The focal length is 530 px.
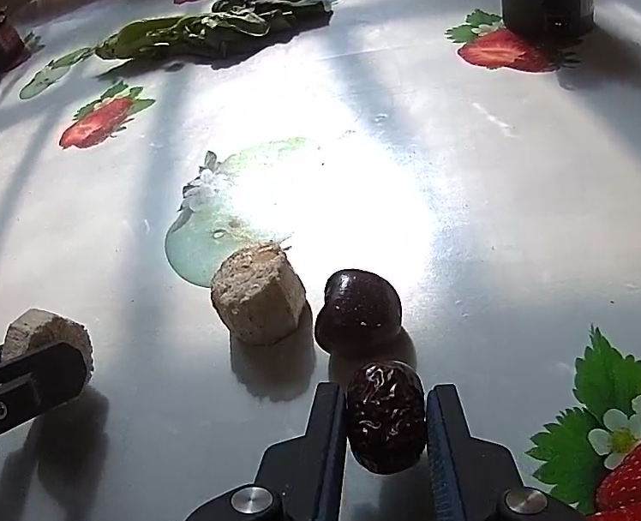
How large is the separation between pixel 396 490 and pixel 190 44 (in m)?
0.34

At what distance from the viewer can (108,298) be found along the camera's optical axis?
7.95 inches

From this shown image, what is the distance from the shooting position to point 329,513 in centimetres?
7.8

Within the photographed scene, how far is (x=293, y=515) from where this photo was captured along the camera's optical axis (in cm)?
7.6

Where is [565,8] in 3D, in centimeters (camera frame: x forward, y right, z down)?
(24.6, 13.3, -14.2)

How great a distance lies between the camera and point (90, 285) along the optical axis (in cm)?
21.1

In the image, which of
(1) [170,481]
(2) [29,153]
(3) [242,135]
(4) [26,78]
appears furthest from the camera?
(4) [26,78]

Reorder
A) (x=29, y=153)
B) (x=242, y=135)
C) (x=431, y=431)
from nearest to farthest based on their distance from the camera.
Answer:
(x=431, y=431) < (x=242, y=135) < (x=29, y=153)

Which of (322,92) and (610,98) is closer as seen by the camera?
(610,98)

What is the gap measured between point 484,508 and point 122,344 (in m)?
0.15

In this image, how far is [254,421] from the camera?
0.15 m

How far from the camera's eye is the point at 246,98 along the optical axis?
0.937 feet

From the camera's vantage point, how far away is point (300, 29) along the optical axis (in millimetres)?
342

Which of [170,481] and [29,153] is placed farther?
[29,153]

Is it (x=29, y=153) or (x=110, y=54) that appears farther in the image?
(x=110, y=54)

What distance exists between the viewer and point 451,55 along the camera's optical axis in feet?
0.89

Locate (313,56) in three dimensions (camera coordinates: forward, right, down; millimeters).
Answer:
(305, -6, -124)

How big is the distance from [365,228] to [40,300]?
0.15 meters

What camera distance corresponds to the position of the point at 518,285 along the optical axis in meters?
0.16

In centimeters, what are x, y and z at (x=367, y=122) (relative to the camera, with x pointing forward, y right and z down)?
(24.0, 2.1, -6.4)

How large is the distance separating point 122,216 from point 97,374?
0.289ft

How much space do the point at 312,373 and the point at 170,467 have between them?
5.3 cm

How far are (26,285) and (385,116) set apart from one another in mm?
189
